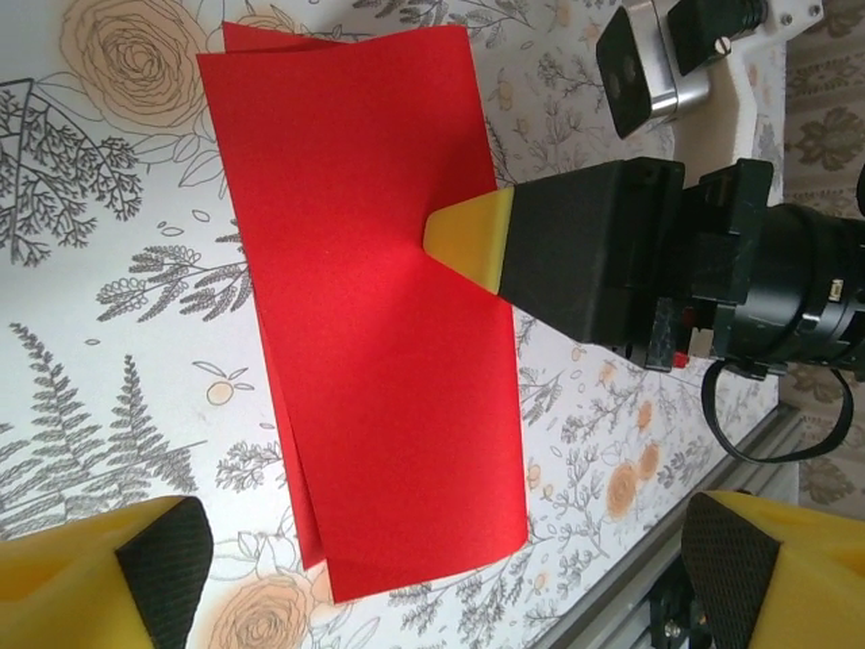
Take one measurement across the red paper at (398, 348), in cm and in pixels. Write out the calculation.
Actual span ~ 21.4 cm
Edge pixels: (332, 48), (448, 574)
Span in pixels = sqrt((448 - 332)**2 + (574 - 48)**2) = 539 px
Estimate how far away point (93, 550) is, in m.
0.07
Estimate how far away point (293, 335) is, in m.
0.19
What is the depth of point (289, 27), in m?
0.18
